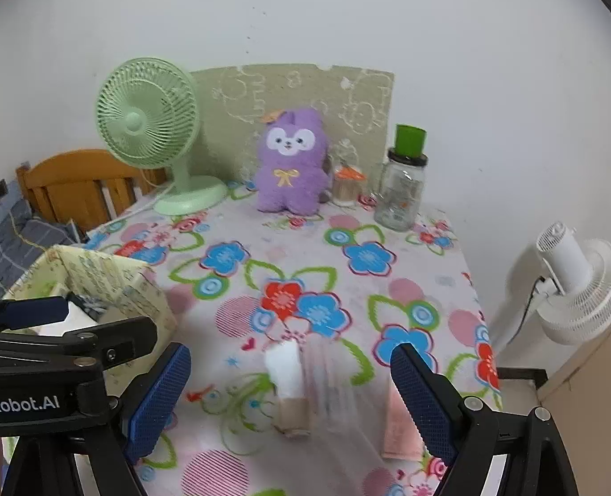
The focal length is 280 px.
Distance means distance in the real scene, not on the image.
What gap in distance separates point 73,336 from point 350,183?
1.665 ft

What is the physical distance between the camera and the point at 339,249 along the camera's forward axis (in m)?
0.430

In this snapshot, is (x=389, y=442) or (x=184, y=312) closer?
(x=389, y=442)

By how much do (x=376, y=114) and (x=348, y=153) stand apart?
109 millimetres

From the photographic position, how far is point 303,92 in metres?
0.510

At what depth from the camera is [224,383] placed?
240 millimetres

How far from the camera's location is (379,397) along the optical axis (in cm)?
23.4

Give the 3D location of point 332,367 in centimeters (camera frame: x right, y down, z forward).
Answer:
(2.9, 12.2, 26.2)

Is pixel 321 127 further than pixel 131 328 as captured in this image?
Yes

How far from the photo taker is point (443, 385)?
0.075 m

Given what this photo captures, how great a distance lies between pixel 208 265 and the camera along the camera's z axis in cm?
38.8

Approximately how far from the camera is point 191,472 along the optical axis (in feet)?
0.526

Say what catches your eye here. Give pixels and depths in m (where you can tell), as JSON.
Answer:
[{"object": "purple plush", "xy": [289, 164], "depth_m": 0.482}, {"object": "white fan", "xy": [578, 278]}, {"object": "white roll", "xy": [287, 375], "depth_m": 0.237}, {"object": "small orange-capped container", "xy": [347, 185], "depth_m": 0.523}, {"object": "pink cloth", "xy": [399, 430], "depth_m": 0.198}, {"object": "blurred clear packet", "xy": [336, 394]}]

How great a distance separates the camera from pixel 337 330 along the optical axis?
0.993ft

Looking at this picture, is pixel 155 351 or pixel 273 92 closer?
pixel 155 351

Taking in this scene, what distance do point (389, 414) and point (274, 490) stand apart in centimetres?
12.5

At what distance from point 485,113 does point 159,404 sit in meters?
0.665

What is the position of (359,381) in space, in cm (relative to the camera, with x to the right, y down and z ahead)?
(5.6, 13.3, 24.9)
